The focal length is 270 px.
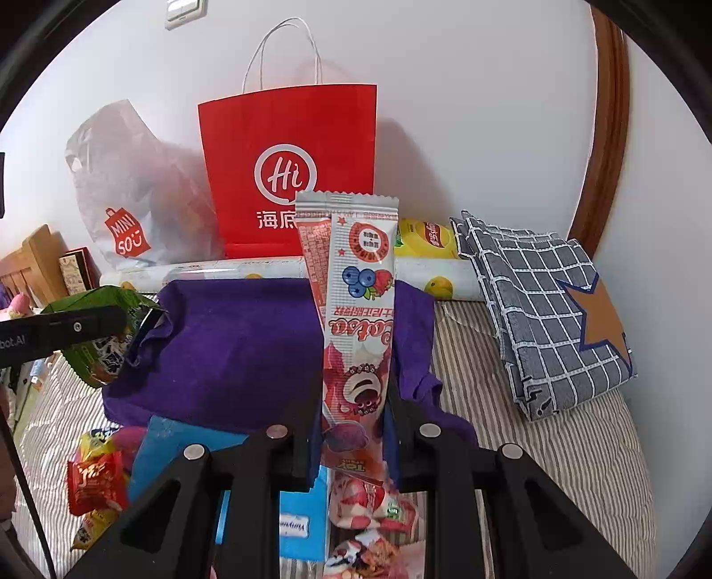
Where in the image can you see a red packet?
[96, 486]

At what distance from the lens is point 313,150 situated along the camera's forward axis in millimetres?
288

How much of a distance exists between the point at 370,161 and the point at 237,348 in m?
0.270

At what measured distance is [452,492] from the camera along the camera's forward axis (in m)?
0.052

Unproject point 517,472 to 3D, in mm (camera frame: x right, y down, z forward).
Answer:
(45, 44, 54)

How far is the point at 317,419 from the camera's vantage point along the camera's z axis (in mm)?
86

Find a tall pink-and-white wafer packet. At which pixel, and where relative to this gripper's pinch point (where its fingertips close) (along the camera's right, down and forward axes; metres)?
[356,320], offset (0.001, -0.033, -0.039)

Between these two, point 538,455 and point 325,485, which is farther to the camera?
point 538,455

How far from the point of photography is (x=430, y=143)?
0.382m

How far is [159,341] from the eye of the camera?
0.944 ft

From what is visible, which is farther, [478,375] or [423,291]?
[423,291]

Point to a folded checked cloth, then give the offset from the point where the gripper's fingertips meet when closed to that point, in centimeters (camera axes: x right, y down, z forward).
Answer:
(543,311), offset (25.6, -3.3, 17.3)

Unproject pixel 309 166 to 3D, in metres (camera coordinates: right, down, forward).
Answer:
(-0.052, -0.177, 0.303)

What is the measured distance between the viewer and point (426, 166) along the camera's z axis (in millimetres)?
410

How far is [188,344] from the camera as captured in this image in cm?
29.8

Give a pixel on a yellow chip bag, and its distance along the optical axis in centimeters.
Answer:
(427, 238), 42.1 centimeters

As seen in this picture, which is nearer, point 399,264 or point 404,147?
point 399,264

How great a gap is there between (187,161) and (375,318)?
1.682 ft

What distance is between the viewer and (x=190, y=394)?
24.6cm

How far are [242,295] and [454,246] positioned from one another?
33.6 cm

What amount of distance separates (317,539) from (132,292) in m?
0.194
